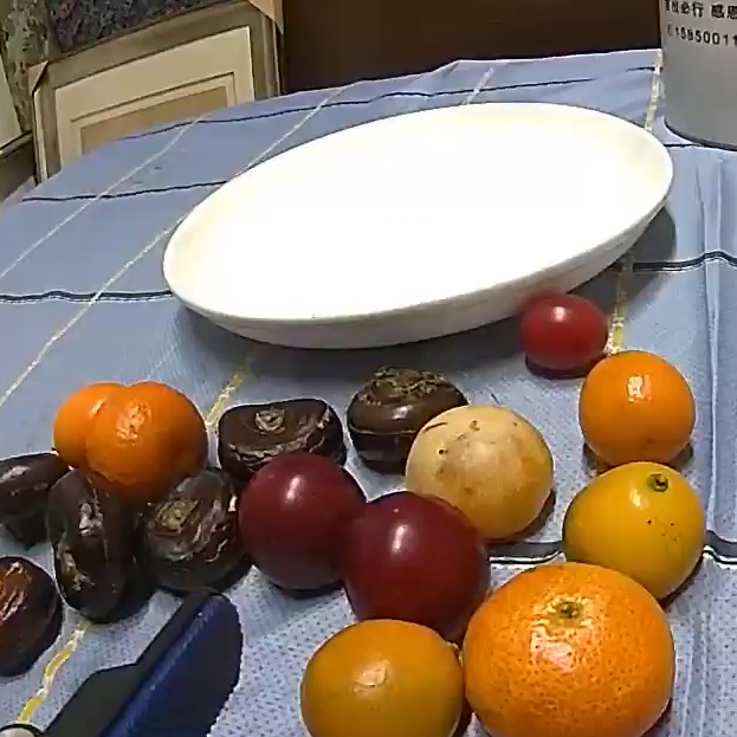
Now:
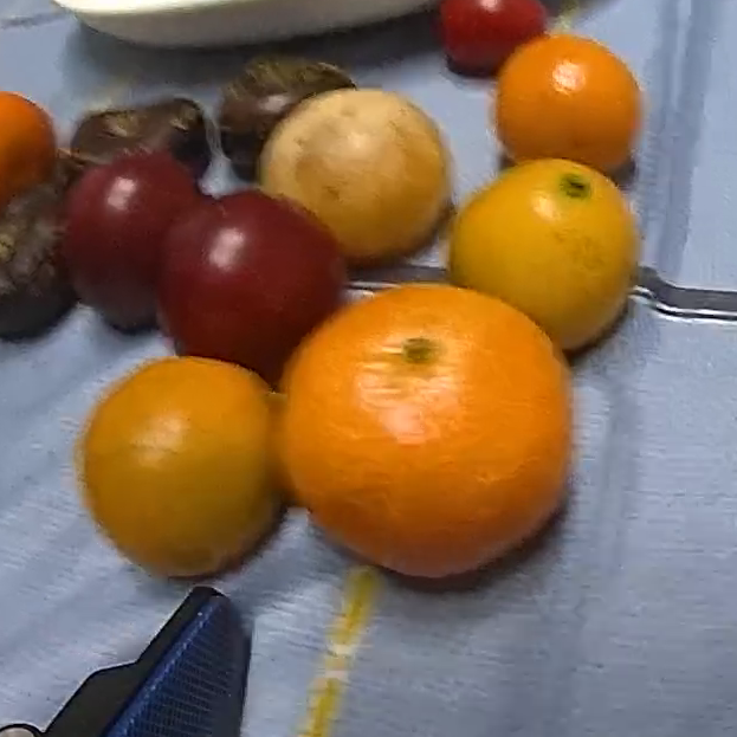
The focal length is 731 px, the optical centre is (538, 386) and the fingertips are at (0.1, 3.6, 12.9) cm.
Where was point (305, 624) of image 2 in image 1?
out of view
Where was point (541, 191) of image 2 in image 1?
[633, 488]
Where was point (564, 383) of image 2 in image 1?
[665, 624]
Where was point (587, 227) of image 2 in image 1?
[669, 513]
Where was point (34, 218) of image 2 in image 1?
[207, 499]
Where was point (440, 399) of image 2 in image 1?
[587, 641]
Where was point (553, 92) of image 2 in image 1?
[627, 402]
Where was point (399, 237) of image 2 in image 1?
[522, 521]
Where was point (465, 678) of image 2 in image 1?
out of view
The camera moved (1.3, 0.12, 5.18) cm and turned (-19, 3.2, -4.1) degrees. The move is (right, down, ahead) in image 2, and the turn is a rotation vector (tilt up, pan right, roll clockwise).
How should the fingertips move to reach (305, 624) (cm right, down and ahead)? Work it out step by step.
Match in image 1: out of view, so can't triangulate
Depth by eye ~ 11.7 cm
Right of the camera ~ -4.0 cm
Down from the camera ~ 4.1 cm
Offset = (right, down, depth) - fingertips = (-4.0, 4.1, 11.7) - (0.1, 3.6, 12.9) = (-4.1, 0.5, -1.2) cm
Is that point where the fingertips would close? maybe
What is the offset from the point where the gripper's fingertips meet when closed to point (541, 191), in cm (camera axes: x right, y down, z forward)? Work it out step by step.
Match in image 1: (633, 488)
Lens distortion: too large to triangulate
Depth by eye ~ 12.6 cm
Right of the camera = (x - centre x) * depth / focal length = (541 - 538) * 12.6 / 731 = 0.1 cm
Down from the camera = (y - centre y) * depth / focal length = (191 - 386) * 12.6 / 731 = -3.4 cm
Offset = (right, down, depth) - fingertips = (0.1, -3.4, 12.6) - (0.1, 3.6, 12.9) = (0.0, -7.0, -0.3) cm
Is that point where the fingertips would close? no
